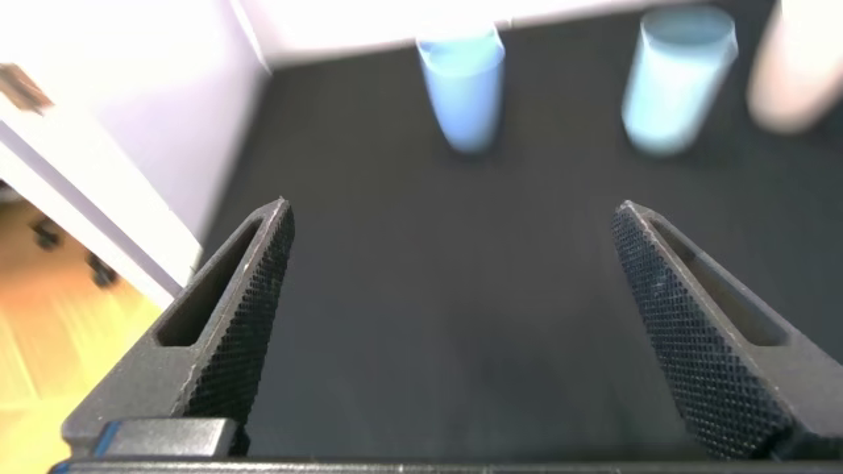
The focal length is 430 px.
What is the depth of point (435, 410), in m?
0.303
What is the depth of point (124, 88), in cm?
39.1
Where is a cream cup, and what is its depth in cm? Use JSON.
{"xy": [804, 66], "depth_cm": 36.3}
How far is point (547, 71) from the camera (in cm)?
53.9
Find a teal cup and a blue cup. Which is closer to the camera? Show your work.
Teal cup: at (676, 77), depth ≈ 36.0 cm
Blue cup: at (462, 86), depth ≈ 40.2 cm
Depths: 36.0 < 40.2
Answer: teal cup
